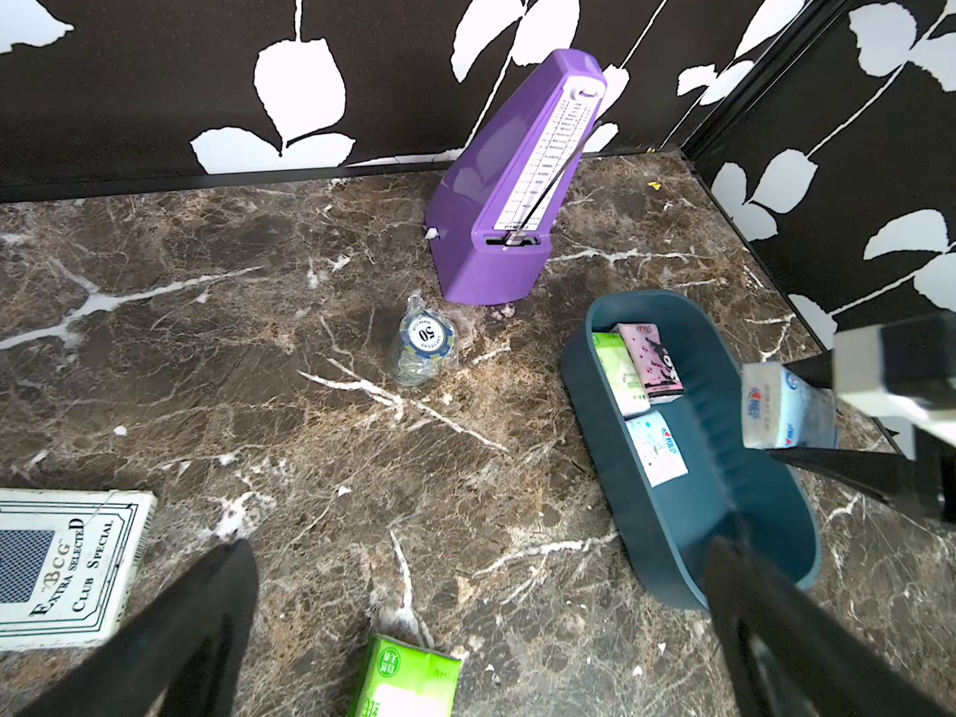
A gripper sweeps horizontally across the image from the left edge to the right edge. Which does it pass first, the purple metronome @ [504, 197] or the blue-white packet @ [782, 406]?
The purple metronome
Reading the picture upward from its lower edge, which comes last, the purple metronome @ [504, 197] or the blue-white packet @ [782, 406]?
The purple metronome
If I stand where the camera is, which way do I move my hand to go from the blue-white packet @ [782, 406] to the purple metronome @ [504, 197], left or right?
Left
